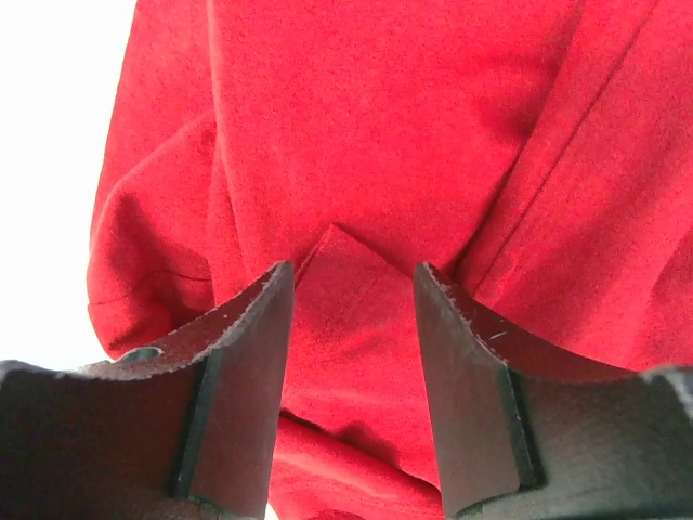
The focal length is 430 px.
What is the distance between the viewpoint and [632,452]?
0.126ft

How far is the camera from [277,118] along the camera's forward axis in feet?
0.498

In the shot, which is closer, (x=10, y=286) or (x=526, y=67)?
(x=526, y=67)

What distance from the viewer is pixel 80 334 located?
243mm

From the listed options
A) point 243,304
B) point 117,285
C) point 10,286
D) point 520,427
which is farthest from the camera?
point 10,286

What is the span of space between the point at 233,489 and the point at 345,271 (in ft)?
0.286

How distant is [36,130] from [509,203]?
0.705 ft

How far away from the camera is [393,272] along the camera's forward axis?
16.3 cm

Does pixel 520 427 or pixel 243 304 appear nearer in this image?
pixel 520 427

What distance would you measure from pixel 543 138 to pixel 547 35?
31 millimetres

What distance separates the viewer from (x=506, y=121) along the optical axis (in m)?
0.143

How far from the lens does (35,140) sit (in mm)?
198

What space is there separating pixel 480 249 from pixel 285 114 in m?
0.087

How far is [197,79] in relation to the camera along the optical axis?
0.159 m

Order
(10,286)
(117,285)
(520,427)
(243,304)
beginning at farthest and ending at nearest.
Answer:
(10,286) → (117,285) → (243,304) → (520,427)

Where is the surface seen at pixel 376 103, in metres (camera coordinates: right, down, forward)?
(0.009, -0.052, 0.147)

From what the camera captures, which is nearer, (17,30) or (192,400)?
(192,400)

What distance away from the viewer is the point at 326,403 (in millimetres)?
184

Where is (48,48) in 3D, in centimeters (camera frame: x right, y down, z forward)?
(-13.1, -8.7, 18.0)

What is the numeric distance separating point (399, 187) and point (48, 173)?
0.175 metres

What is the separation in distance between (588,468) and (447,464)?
6.7cm

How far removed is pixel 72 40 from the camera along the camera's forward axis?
0.583ft

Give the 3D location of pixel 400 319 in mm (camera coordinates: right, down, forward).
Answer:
(20, 27, 165)
